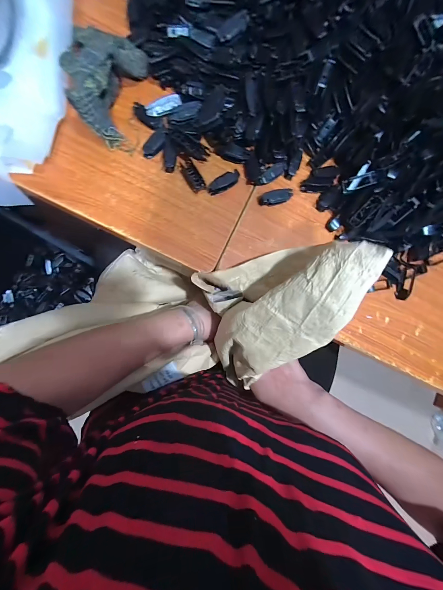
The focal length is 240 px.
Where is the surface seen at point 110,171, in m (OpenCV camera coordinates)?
(-0.157, -0.176, 0.344)

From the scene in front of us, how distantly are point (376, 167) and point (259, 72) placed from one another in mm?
205

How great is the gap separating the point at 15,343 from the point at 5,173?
22.3 cm

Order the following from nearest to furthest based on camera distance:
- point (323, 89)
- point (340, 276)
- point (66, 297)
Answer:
point (340, 276) < point (323, 89) < point (66, 297)

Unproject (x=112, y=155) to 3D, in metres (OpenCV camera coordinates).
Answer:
(-0.155, -0.199, 0.346)

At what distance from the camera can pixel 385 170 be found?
1.102ft

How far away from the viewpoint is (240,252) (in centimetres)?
35.5

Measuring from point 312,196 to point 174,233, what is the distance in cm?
22.4

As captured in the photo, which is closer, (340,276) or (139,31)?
(340,276)

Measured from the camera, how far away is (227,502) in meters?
0.159

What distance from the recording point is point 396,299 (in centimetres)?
38.3

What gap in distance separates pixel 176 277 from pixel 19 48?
365 mm

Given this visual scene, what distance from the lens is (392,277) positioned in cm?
37.8

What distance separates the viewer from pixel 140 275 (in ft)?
1.409

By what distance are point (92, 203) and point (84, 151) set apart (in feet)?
0.250

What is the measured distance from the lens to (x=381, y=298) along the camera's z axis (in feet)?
1.258

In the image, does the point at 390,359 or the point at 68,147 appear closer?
the point at 68,147

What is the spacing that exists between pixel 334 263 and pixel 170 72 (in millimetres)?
355

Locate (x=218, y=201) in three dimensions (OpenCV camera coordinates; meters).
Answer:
(-0.005, -0.140, 0.362)

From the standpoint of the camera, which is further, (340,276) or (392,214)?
(392,214)

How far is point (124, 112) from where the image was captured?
353mm

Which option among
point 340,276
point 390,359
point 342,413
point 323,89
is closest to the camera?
point 340,276

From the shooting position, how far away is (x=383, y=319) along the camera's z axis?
0.378m
